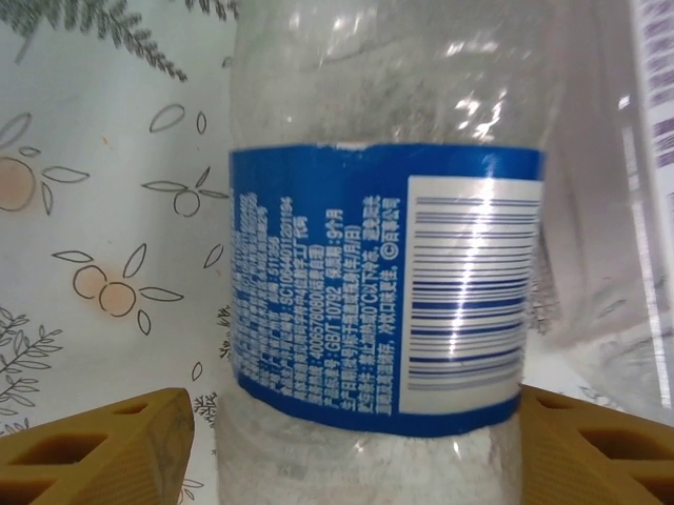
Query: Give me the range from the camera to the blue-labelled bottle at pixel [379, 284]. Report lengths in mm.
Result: 58 millimetres
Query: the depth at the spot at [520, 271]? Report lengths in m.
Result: 0.063 metres
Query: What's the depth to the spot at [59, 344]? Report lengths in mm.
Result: 109 millimetres
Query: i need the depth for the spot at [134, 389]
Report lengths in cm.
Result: 11.4 centimetres
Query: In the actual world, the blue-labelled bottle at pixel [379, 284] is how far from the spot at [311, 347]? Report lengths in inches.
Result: 0.6 inches
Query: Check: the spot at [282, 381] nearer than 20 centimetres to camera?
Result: Yes
